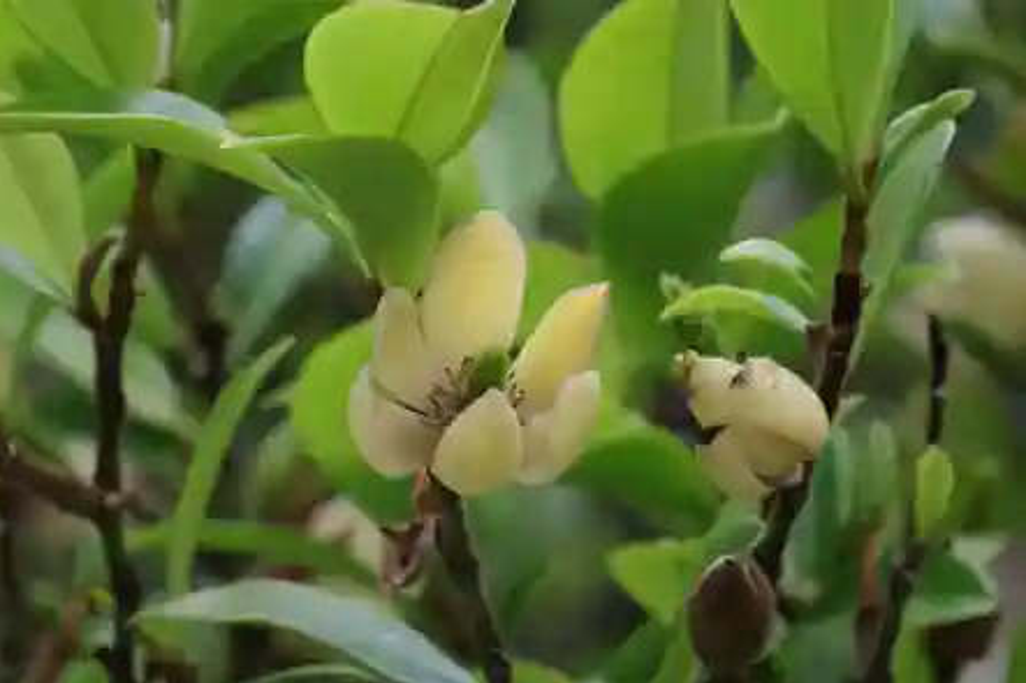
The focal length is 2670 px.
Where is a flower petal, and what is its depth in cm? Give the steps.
Position in the image: (475, 288)
Edges: (455, 364), (496, 214)
Apparent span = √((496 - 455)² + (364 - 214)²) = 156 px
True span ≈ 1.9 cm
Depth = focal length × true span / apparent span = 2670 × 1.9 / 156 = 32.5 cm
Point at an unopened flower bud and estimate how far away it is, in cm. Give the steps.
Position in the image: (753, 422)
Edges: (691, 353), (795, 473)
Apparent span = √((795 - 691)² + (473 - 353)²) = 159 px
True span ≈ 1.9 cm
Depth = focal length × true span / apparent span = 2670 × 1.9 / 159 = 31.9 cm
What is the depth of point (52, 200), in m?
0.36
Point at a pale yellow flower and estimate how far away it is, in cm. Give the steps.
Position in the image: (471, 373)
Edges: (404, 475), (524, 248)
Apparent span = √((524 - 404)² + (475 - 248)²) = 257 px
True span ≈ 3.1 cm
Depth = focal length × true span / apparent span = 2670 × 3.1 / 257 = 32.2 cm
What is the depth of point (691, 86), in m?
0.39
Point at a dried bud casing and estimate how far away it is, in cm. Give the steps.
Position in the image: (730, 617)
Edges: (726, 674), (737, 559)
Apparent span = √((737 - 726)² + (674 - 559)²) = 116 px
True span ≈ 1.4 cm
Depth = focal length × true span / apparent span = 2670 × 1.4 / 116 = 32.2 cm
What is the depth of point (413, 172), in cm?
31.6
